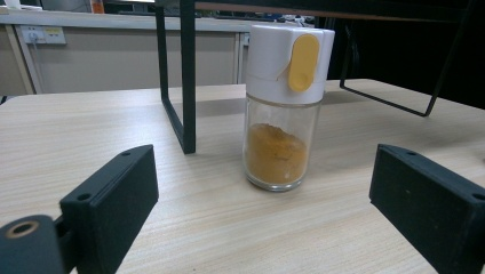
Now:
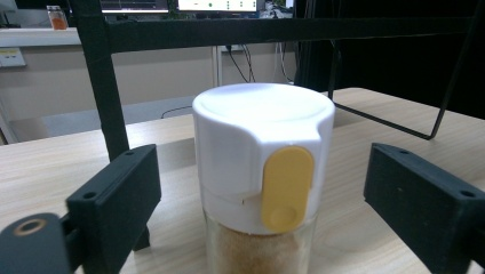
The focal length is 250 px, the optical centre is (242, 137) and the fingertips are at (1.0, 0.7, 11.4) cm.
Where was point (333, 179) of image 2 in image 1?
[337, 132]
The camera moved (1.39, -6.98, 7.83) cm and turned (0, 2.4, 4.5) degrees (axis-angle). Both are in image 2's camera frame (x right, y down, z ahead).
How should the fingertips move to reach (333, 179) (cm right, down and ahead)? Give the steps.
Match in image 1: (337, 132)
Lens distortion: small
Corrected for the turn = (337, 132) rotated by (0, -2.4, -4.5) degrees = (325, 125)
Disparity in y = 125 - 179 = -54 px
Pixels from centre = 125 - 137 = -12 px
Depth = (focal length * move down - pixels from centre * move ahead) / disparity = (250 * (-6.98) - (-12) * 7.83) / (-54) = (-1745 - (-93.96)) / (-54) = -1651.04 / (-54) = 30.6 cm
Right of the camera = (x - centre x) * depth / focal length = (333 - 242) * 30.6 / 250 = 11.1 cm
Down from the camera = (y - centre y) * depth / focal length = (179 - 137) * 30.6 / 250 = 5.1 cm
From the fingertips = (right, down, depth) - fingertips = (11.1, 5.1, 30.6) - (1.0, 0.7, 11.4) = (10.1, 4.4, 19.2) cm
Between the fingers? no
